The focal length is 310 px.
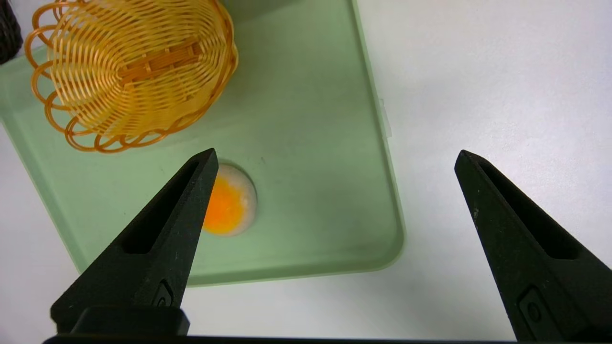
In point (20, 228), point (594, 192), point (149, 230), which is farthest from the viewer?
point (20, 228)

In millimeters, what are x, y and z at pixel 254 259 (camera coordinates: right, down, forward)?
(-54, 86, 311)

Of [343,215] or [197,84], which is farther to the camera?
[343,215]

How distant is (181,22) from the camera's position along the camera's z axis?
0.241 meters

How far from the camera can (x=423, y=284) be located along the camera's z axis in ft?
0.905

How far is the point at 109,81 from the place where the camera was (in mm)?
273

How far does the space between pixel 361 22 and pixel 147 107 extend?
0.192 m

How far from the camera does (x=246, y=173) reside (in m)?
0.285

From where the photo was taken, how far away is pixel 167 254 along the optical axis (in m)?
0.077

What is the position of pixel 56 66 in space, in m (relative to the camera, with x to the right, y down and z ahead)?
(-0.207, -0.088, 0.252)

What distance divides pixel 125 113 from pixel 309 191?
0.178 meters

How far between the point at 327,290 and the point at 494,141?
0.198 m

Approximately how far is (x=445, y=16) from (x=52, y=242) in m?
0.492

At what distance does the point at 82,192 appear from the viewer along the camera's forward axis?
34.5cm

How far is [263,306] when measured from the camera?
0.330 meters

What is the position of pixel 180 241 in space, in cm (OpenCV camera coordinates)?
(-3.5, 1.8, 8.5)

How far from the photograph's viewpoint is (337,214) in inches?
10.83

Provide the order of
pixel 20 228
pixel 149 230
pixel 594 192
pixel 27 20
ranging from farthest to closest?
pixel 20 228
pixel 27 20
pixel 594 192
pixel 149 230

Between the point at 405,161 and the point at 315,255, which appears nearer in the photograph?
the point at 405,161

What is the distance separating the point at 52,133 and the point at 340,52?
1.044 feet

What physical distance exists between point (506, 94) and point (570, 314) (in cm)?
19.8

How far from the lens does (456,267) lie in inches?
10.41
